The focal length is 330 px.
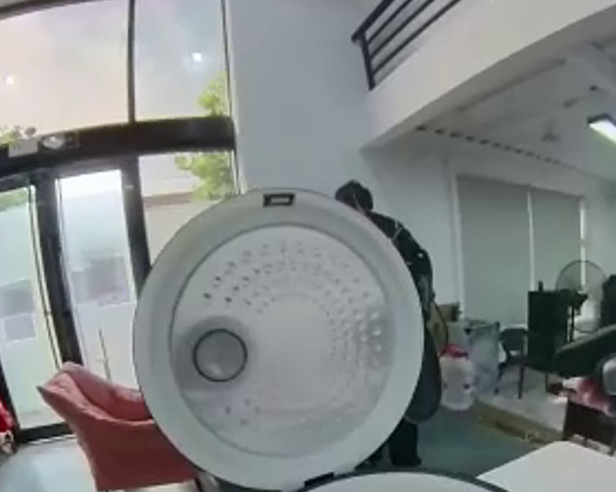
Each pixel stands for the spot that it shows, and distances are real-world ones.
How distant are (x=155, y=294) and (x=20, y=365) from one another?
330.6 centimetres

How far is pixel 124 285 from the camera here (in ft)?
8.966

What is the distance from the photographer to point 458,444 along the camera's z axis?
1.808 m

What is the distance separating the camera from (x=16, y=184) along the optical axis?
2479 mm

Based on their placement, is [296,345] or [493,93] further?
[493,93]

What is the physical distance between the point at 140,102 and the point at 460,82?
264.6cm

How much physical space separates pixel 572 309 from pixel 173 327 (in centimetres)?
434.3

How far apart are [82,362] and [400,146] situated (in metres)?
3.746

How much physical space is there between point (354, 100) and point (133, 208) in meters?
2.342

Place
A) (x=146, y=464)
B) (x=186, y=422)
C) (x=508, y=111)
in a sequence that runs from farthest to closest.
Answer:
1. (x=508, y=111)
2. (x=146, y=464)
3. (x=186, y=422)

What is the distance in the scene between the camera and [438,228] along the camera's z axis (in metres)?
3.659

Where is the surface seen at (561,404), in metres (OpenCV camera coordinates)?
(2.434, 1.326, 2.432)

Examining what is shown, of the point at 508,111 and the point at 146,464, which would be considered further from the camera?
the point at 508,111

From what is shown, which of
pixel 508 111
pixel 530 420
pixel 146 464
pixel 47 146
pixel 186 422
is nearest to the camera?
pixel 186 422

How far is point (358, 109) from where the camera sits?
3.439 meters

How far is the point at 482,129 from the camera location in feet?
11.523

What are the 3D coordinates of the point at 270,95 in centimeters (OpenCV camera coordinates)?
(-33.9, -141.6, 317.1)

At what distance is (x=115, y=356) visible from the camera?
102.79 inches

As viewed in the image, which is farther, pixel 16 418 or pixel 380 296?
pixel 16 418

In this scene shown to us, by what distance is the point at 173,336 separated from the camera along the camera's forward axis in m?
0.245

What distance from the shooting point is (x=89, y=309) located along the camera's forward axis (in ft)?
8.509

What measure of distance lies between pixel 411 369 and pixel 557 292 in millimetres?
4265

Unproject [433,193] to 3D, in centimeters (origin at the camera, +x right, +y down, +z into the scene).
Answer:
(137.4, -62.7, 368.6)
